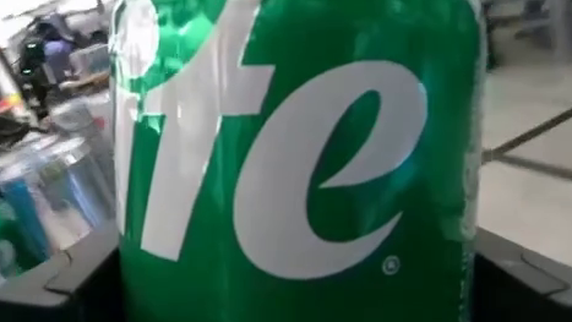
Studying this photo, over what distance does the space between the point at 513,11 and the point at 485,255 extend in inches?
150.92

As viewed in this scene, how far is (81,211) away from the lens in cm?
21.5

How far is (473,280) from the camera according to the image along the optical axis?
8.0 centimetres

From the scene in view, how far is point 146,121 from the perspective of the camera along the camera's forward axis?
6.4 cm

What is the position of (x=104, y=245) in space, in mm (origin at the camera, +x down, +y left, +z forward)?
(16, 35, 73)

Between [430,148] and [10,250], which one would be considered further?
[10,250]

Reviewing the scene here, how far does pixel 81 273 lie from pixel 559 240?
5.934ft

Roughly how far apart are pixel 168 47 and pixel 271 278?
40mm

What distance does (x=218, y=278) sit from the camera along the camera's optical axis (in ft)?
0.208

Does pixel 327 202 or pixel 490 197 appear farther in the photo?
pixel 490 197

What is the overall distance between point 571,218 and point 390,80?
1896mm

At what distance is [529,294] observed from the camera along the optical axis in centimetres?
7.1

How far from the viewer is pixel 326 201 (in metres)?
0.062

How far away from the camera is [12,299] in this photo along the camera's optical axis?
0.168 feet

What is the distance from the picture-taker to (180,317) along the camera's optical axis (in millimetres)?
66

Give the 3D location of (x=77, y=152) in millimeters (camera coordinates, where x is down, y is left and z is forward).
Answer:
(-5, 121, 218)

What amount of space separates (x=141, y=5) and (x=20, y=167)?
7.68 inches

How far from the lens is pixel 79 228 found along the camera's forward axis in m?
0.215

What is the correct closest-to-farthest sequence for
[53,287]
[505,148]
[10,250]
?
[53,287] < [10,250] < [505,148]

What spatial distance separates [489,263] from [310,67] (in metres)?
0.051

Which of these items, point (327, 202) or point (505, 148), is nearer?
point (327, 202)

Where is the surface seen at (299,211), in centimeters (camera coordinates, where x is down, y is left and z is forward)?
(0.8, -0.2, 6.2)

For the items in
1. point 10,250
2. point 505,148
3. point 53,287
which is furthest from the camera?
point 505,148
